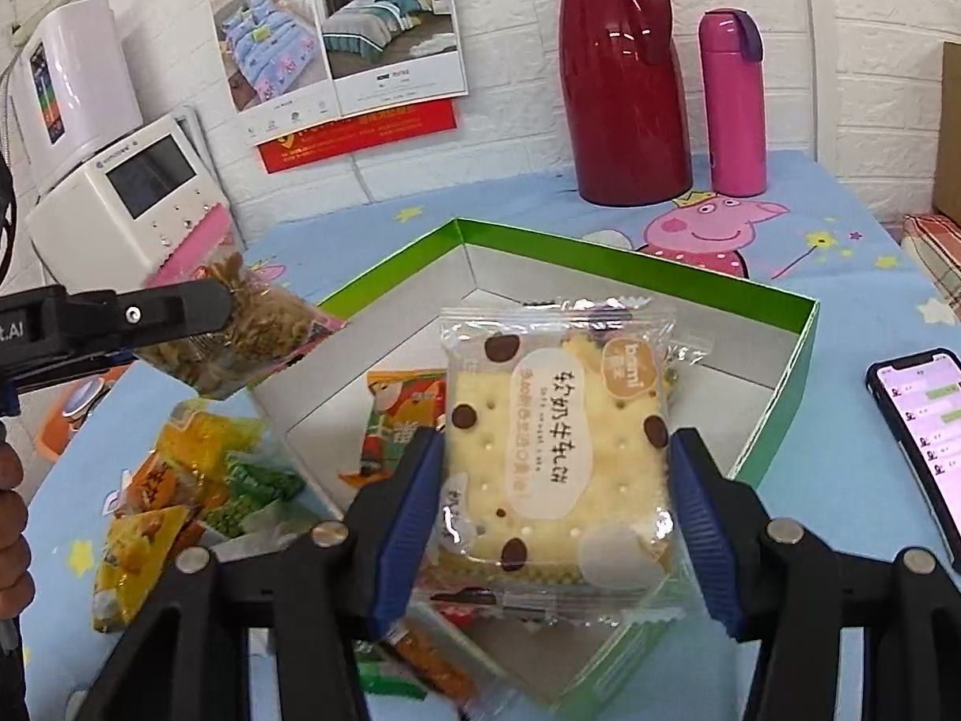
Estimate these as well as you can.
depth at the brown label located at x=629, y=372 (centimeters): 12
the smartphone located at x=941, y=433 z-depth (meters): 0.19
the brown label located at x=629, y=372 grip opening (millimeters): 14
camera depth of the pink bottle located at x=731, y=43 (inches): 15
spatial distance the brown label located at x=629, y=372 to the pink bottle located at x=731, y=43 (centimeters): 41
